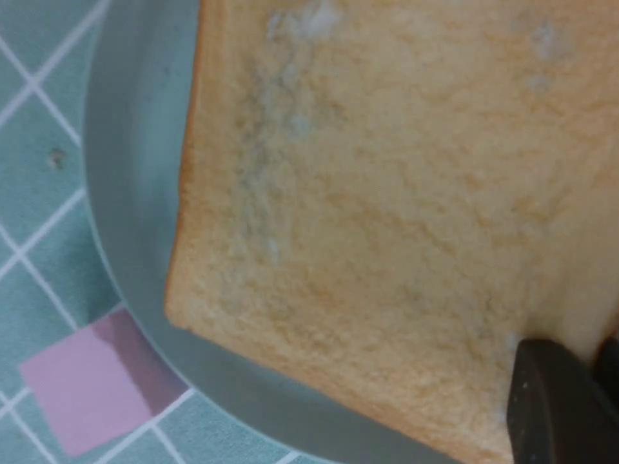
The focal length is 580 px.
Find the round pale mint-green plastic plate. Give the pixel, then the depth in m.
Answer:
(127,194), 0.196 m

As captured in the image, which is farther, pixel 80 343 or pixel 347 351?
pixel 80 343

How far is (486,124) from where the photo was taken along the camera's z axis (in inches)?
4.30

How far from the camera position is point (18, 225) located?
0.226 meters

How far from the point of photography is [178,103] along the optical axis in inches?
7.79

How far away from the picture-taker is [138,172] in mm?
197

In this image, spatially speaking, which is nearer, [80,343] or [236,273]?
[236,273]

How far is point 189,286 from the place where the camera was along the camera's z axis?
144 millimetres

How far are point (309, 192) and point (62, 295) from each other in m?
0.136

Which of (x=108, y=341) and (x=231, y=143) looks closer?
(x=231, y=143)

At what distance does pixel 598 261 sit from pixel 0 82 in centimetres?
21.2

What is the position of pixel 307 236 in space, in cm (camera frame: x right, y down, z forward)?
(0.0, 0.1, 13.0)

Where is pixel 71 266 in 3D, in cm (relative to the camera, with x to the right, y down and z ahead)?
(-8.7, 1.3, 22.1)

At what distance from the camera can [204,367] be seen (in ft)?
0.623

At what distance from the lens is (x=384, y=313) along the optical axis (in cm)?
12.5

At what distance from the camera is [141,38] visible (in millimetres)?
190

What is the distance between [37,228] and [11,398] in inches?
2.68

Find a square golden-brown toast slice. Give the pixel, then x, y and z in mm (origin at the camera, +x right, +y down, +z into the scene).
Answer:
(391, 213), at (17, -4, 121)

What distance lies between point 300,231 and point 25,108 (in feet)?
0.468
